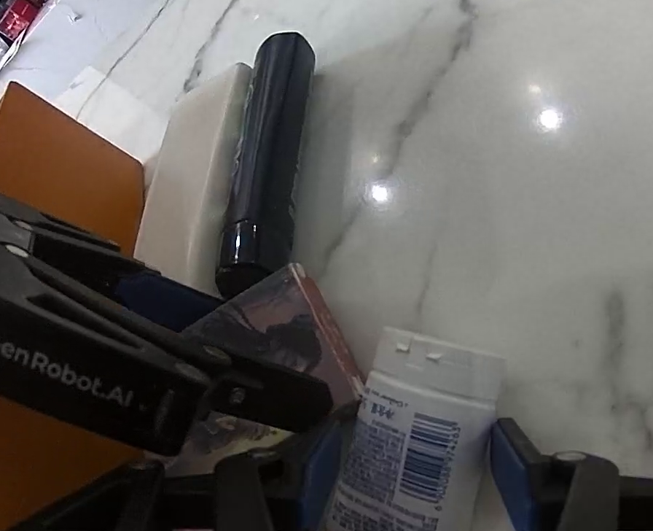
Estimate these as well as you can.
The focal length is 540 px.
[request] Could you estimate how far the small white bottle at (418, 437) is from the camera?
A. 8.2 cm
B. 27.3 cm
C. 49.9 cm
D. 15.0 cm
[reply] D. 15.0 cm
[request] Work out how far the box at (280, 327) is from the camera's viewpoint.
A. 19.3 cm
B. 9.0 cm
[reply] A. 19.3 cm
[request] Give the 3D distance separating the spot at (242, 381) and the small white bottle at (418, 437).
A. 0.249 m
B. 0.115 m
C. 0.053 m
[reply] C. 0.053 m
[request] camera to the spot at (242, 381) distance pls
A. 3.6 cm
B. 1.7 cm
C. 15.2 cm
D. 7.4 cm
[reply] C. 15.2 cm
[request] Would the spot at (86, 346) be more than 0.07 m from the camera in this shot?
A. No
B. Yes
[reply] B. Yes
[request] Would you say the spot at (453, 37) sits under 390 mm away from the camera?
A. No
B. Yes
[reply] B. Yes
